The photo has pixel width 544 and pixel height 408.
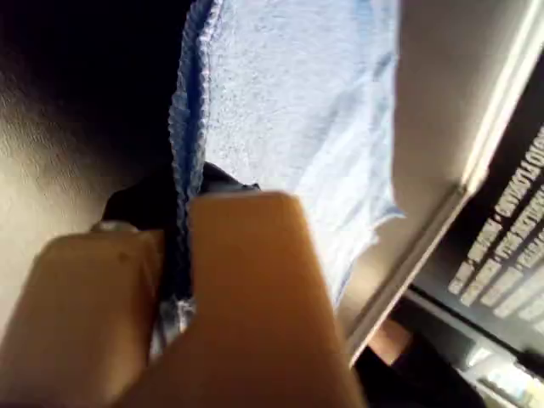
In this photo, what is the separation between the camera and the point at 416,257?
2.274 feet
